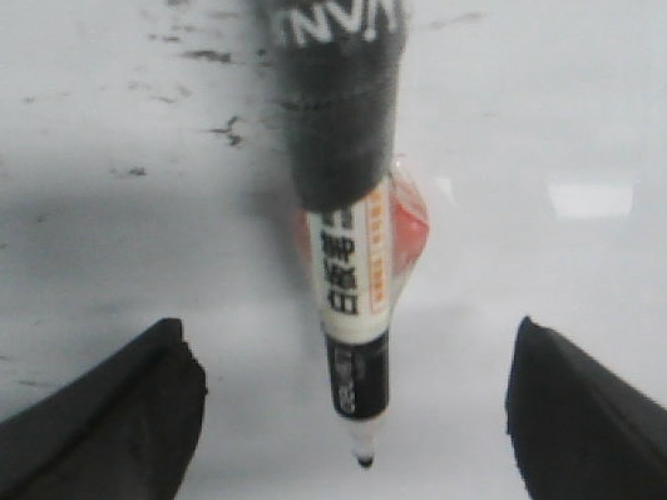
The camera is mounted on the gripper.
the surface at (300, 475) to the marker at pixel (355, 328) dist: 13.7 cm
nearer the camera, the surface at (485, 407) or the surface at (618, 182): The surface at (618, 182)
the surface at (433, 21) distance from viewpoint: 11.0 cm
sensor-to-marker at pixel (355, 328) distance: 11.7 cm
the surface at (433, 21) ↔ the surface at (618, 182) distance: 5.8 cm
